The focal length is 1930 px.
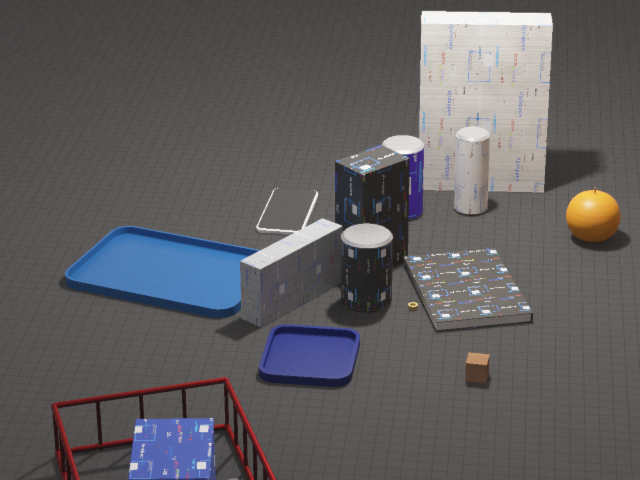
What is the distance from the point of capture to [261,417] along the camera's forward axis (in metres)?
2.523

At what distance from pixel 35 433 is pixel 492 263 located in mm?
763

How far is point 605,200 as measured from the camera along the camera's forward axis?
9.627 ft

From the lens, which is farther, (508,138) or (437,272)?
(508,138)

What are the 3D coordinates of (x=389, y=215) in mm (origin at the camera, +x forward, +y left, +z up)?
(2857, -103, 36)

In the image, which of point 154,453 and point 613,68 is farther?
point 613,68

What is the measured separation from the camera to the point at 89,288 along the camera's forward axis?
2.829 meters

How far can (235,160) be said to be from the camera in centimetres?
324.6

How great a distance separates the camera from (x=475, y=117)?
3.074 m

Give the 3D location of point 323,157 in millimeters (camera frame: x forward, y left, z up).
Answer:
(3255, -6, 139)

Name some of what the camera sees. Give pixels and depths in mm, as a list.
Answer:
- phone (287, 211): 3052 mm
- tray (163, 271): 2883 mm

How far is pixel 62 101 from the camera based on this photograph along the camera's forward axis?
3478 mm

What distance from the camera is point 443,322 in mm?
2721

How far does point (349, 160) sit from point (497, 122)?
1.139 ft

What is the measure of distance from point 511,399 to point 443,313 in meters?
0.223

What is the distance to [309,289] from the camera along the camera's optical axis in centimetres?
279.7

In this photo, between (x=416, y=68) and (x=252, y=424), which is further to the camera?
(x=416, y=68)

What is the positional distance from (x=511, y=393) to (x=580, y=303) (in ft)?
0.907
